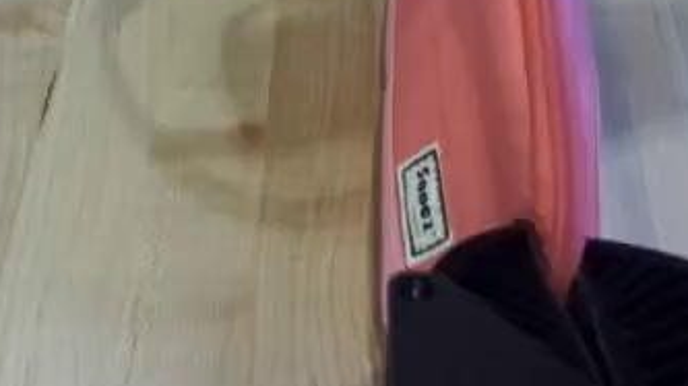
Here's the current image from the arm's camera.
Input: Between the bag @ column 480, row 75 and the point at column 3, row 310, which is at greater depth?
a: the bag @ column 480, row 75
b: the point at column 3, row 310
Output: b
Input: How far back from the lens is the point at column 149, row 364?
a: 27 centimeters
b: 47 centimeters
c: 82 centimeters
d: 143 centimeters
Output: a
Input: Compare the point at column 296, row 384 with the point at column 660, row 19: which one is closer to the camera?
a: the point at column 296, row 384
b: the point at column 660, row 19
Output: a
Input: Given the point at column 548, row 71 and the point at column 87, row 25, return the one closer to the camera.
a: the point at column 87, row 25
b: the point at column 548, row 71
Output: b
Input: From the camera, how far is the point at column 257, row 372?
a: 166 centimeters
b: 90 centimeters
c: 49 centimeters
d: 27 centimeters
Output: d
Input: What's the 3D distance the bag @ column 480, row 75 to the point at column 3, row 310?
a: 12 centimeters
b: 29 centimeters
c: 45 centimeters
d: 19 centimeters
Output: d
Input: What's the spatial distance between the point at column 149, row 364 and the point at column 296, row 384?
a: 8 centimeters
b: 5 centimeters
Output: b
